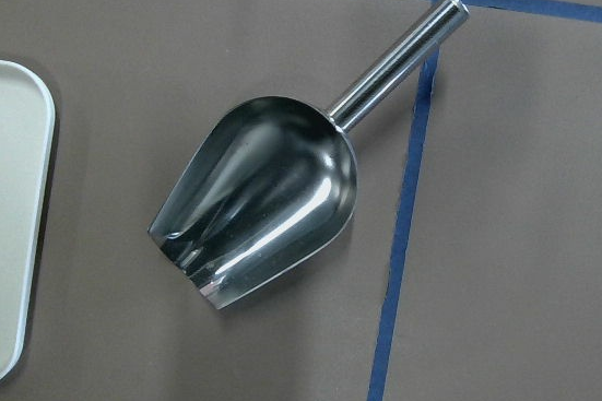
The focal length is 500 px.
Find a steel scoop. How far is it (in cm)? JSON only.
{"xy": [263, 195], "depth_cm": 29.1}
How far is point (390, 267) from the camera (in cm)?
31.6
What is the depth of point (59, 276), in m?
0.323
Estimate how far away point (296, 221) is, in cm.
29.2
